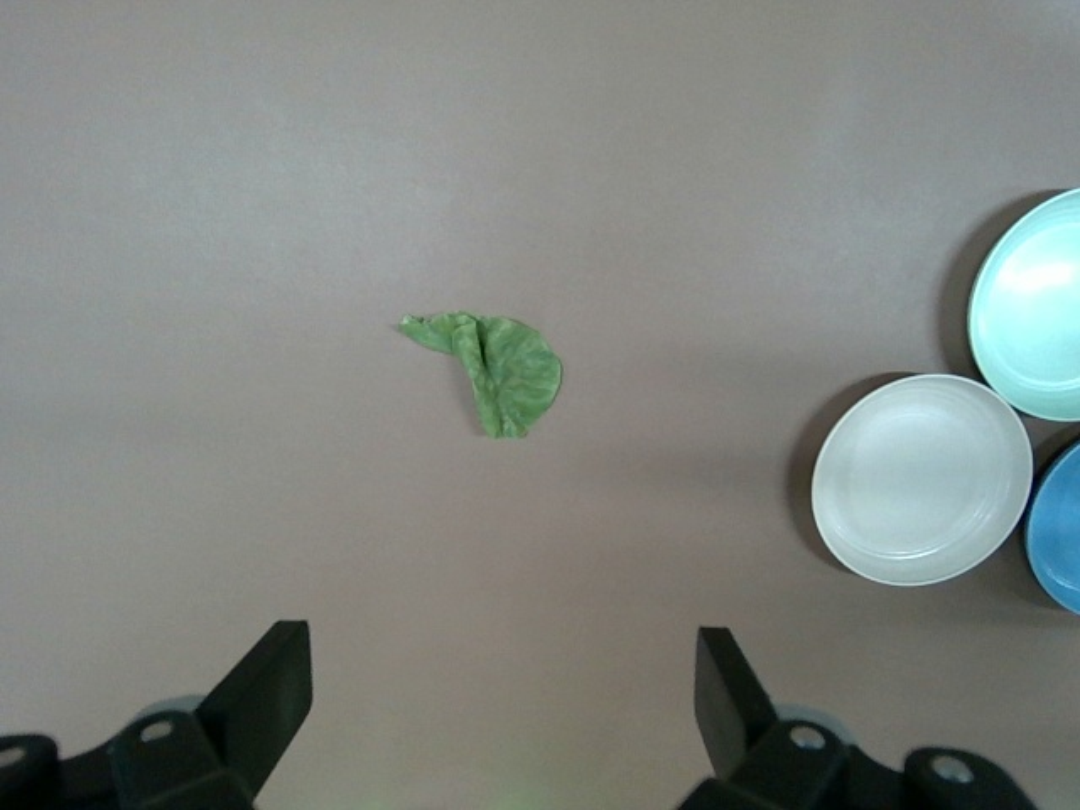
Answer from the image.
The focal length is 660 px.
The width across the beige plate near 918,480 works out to twenty centimetres.
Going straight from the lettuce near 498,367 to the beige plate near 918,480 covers forty centimetres.
